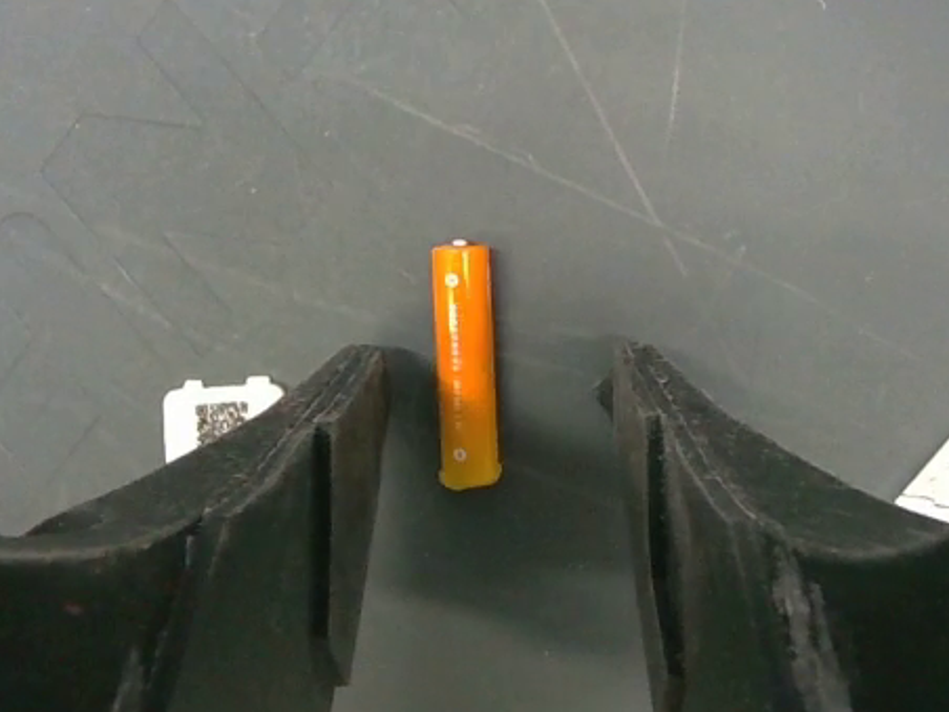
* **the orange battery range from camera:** 14.7 cm
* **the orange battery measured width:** 1.0 cm
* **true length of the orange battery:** 4.5 cm
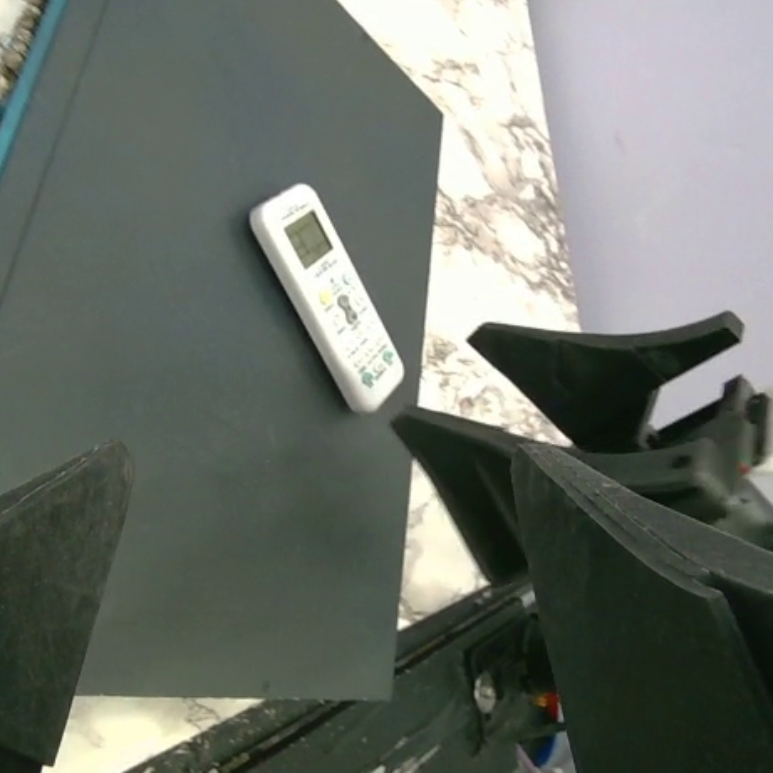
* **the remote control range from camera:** 35.4 cm
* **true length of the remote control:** 12.9 cm
